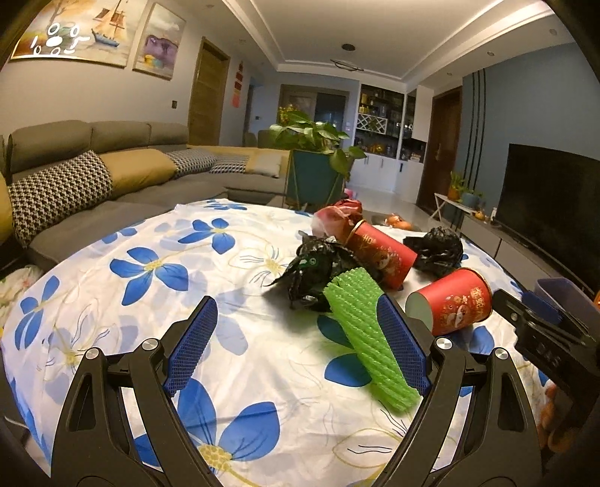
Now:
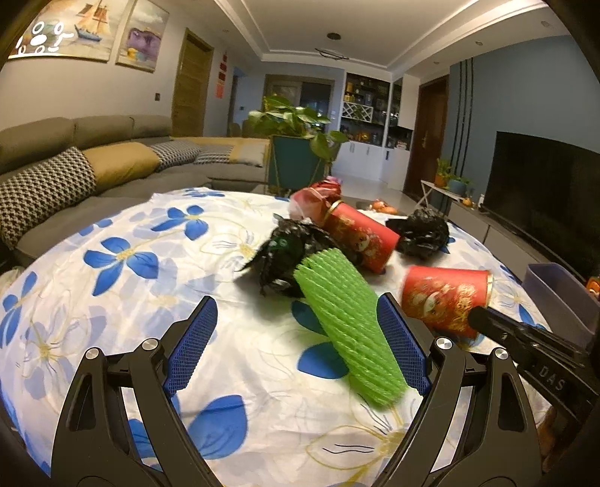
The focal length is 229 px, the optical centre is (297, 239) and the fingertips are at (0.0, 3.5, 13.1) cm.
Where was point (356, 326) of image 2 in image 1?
[379, 339]
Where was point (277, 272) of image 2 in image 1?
[305, 288]
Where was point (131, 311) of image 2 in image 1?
[163, 321]
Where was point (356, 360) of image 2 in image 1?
[378, 370]
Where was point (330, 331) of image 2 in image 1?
[356, 343]
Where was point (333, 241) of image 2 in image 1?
[357, 259]
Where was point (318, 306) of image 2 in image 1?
[346, 321]
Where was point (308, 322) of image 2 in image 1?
[333, 335]
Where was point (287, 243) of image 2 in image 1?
[316, 261]
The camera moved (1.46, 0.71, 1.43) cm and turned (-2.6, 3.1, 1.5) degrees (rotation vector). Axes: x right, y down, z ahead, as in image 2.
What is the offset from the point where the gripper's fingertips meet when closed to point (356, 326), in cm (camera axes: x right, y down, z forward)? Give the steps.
Match in image 1: (379, 339)
Lens distortion: too large to triangulate
Estimated depth ≈ 14.1 cm
Right of the camera ≈ 3.9 cm
Down from the camera ≈ 5.8 cm
Offset = (right, down, depth) - fingertips = (3.9, 5.8, 14.1) - (0.0, 3.5, 13.1) = (3.9, 2.3, 1.0) cm
Between the fingers? no
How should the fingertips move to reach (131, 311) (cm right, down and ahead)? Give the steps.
Match in image 1: (163, 321)
Lens distortion: too large to triangulate
Estimated depth ≈ 14.3 cm
Right of the camera ≈ -13.5 cm
Down from the camera ≈ 5.8 cm
Offset = (right, down, depth) - fingertips = (-13.5, 5.8, 14.3) - (0.0, 3.5, 13.1) = (-13.5, 2.3, 1.2) cm
Between the fingers? no
